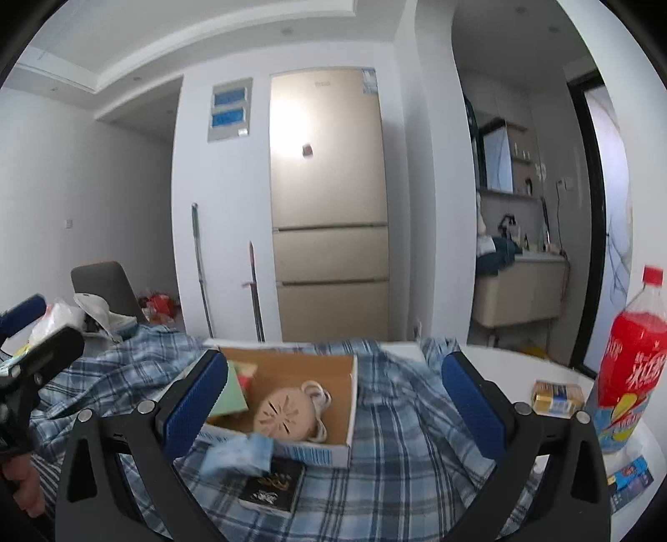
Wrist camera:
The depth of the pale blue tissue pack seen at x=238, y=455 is 17.5 cm.
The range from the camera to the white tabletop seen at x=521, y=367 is 34.7 cm.
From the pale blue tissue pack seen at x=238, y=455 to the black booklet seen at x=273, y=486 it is 4.3 cm.
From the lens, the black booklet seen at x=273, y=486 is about 16.6 cm away.
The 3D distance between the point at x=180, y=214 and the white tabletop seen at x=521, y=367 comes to 203.6 cm.
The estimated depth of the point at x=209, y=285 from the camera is 171.1 cm.
